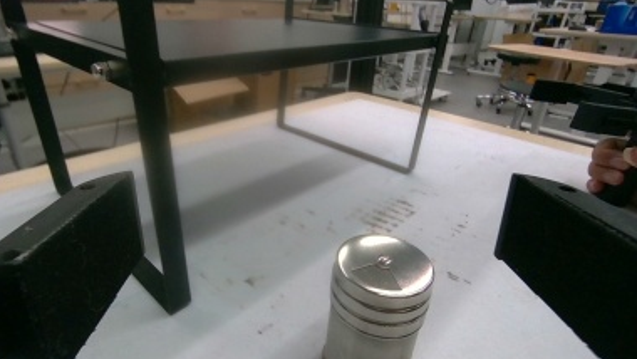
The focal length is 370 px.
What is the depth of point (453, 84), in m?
4.094
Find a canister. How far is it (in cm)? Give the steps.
Pixel: (378, 314)
Edges: (330, 300), (426, 311)
Apparent span = sqrt((426 - 330)^2 + (311 - 300)^2) = 97 px
Real span ≈ 3.8 cm
Distance from the camera = focal length * real span / apparent span = 370 * 3.8 / 97 = 14.5 cm
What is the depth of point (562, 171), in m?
0.438
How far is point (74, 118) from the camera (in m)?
1.611
